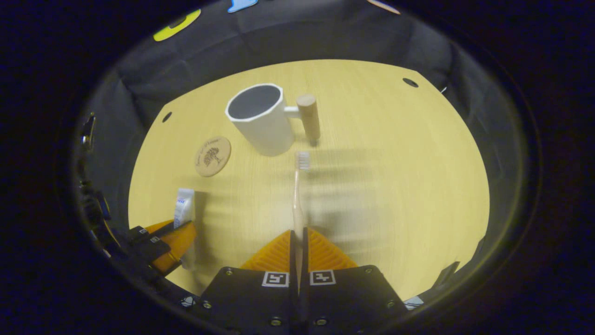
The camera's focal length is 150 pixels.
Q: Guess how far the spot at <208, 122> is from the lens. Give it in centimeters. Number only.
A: 26.3
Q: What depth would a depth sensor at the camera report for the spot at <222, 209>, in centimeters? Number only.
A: 19.9
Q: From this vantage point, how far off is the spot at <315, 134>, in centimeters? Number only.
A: 17.4
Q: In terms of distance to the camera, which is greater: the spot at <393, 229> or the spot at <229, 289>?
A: spot at <393, 229>
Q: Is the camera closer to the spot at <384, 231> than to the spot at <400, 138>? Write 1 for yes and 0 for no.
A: 1
